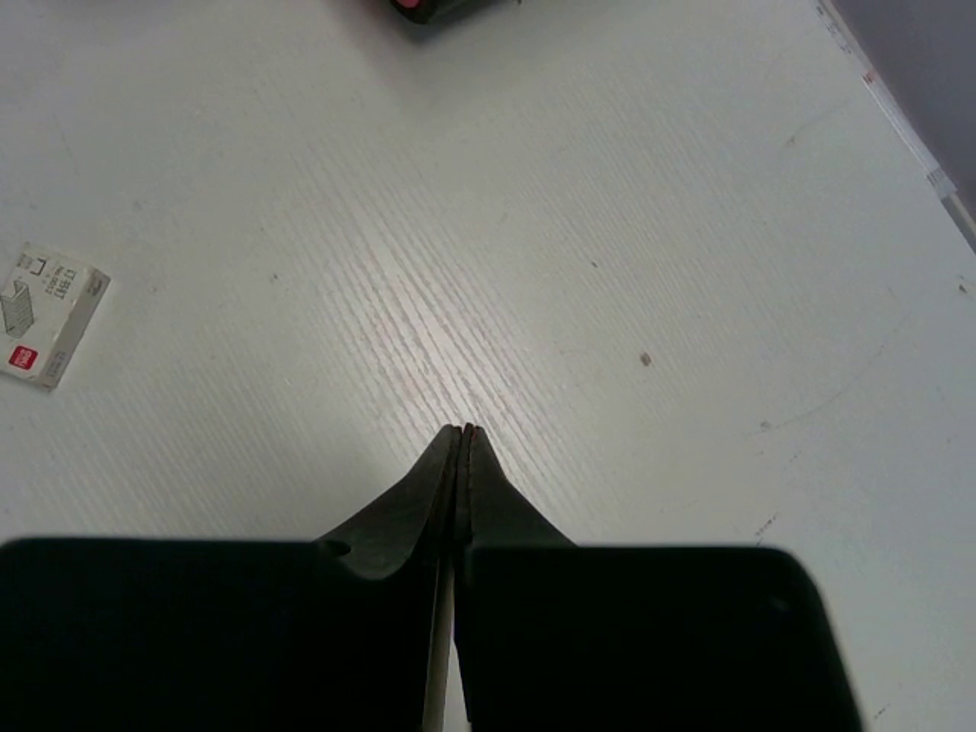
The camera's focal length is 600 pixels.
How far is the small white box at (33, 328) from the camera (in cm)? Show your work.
True size ≈ 5.5 cm
Edge pixels: (10, 376), (70, 257)
Apparent size = √((70 - 10)² + (376 - 257)²) = 133 px
Depth = focal length × true size / apparent size = 600 × 5.5 / 133 = 24.8 cm
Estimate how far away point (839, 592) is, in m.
0.31
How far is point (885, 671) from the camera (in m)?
0.30
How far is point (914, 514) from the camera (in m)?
0.32
